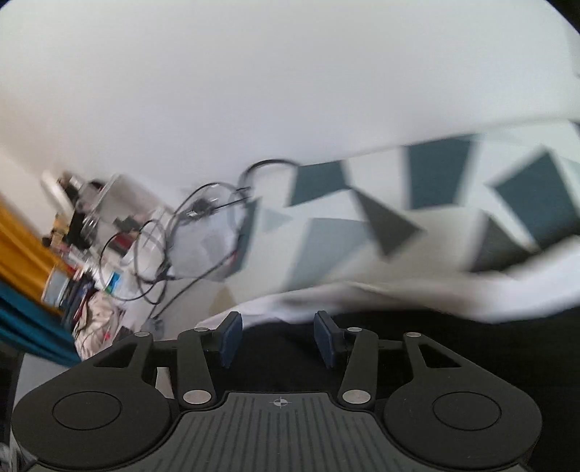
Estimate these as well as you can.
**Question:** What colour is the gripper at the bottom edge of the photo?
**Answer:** Black

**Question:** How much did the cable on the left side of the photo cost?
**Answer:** Can't tell from the photo

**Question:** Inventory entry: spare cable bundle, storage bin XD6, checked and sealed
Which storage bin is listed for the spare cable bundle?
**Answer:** XD6

**Question:** Quick check: how far is the patterned bedcover at (362, 218) from the point at (268, 260) (mm)?
**Answer:** 144

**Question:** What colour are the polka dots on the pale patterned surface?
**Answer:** No polka dots; it has angular shapes

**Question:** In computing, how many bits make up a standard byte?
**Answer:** Eight

